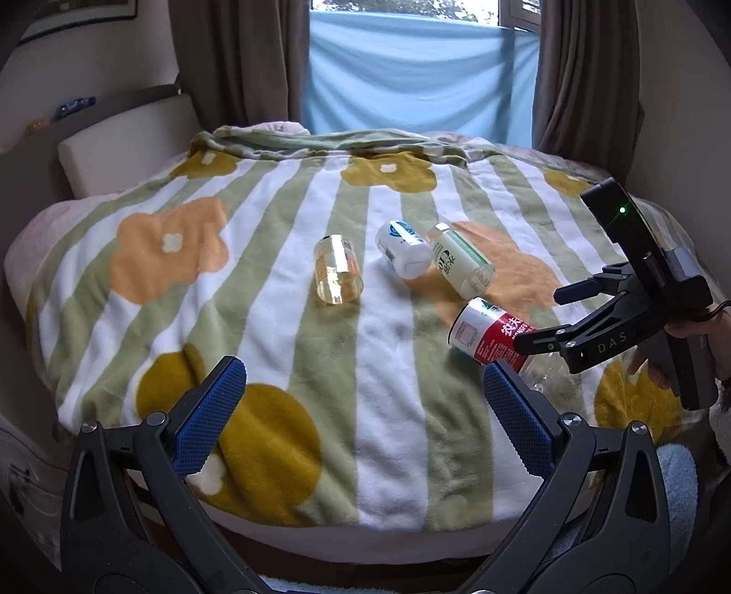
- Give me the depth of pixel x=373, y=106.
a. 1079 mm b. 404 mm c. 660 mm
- a
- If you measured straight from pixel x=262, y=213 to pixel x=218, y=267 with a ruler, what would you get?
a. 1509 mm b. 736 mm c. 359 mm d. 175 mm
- d
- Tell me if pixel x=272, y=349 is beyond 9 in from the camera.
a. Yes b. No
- a
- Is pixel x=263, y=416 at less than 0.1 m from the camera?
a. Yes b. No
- b
